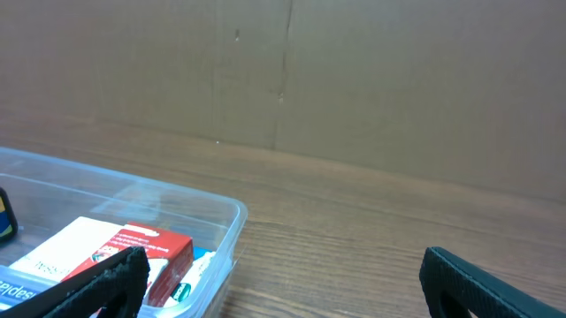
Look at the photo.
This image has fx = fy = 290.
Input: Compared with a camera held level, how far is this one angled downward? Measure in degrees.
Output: 25°
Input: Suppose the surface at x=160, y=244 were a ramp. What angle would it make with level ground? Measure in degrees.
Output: 4°
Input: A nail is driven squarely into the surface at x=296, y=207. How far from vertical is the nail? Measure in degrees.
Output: 0°
